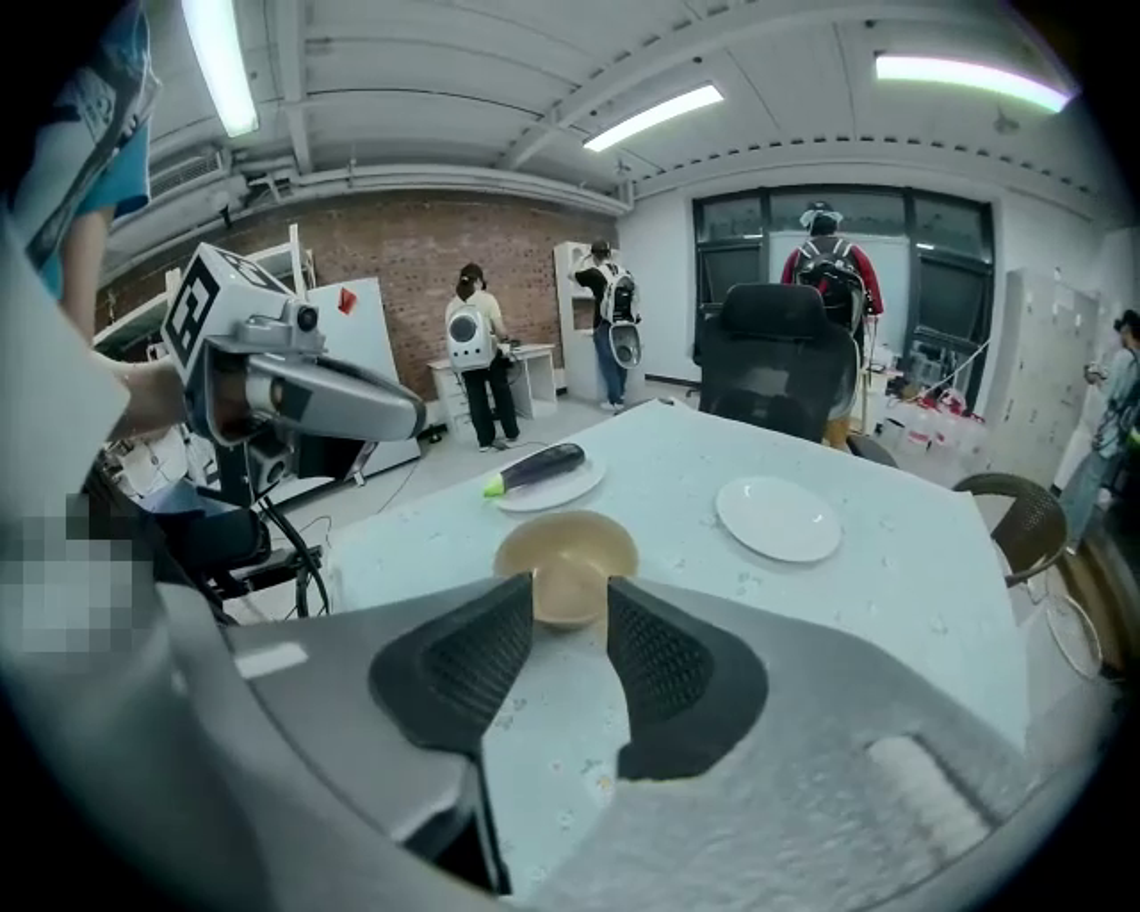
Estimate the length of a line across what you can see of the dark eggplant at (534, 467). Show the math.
Actual size: about 14.4 cm
Edges: (488, 483), (583, 451)
Size in the image = sqrt((583 - 488)^2 + (483 - 451)^2) = 100 px
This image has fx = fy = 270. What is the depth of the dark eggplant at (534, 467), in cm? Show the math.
Depth = focal length * actual size / size in the image = 270 * 14.4 / 100 = 38.9 cm
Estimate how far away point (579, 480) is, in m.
0.382
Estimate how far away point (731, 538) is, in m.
0.259
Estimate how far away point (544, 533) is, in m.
0.244
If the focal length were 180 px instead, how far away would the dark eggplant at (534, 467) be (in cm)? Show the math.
Depth = focal length * actual size / size in the image = 180 * 14.4 / 100 = 25.9 cm
